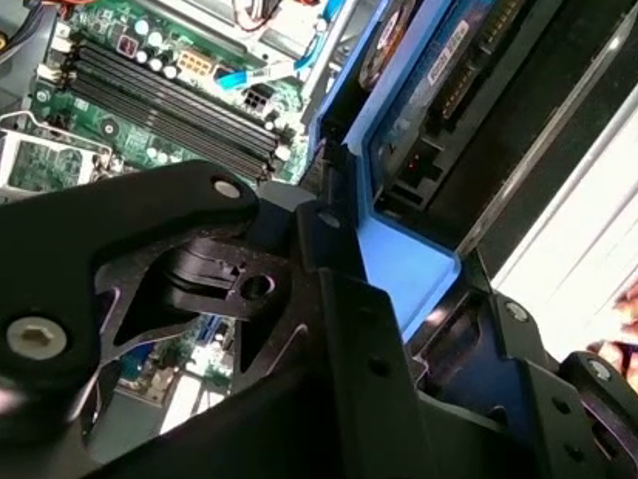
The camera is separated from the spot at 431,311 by 13.3cm.
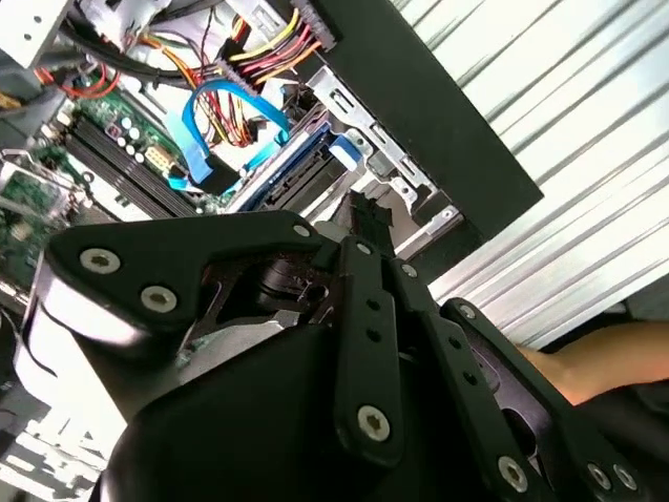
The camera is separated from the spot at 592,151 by 36.8cm.
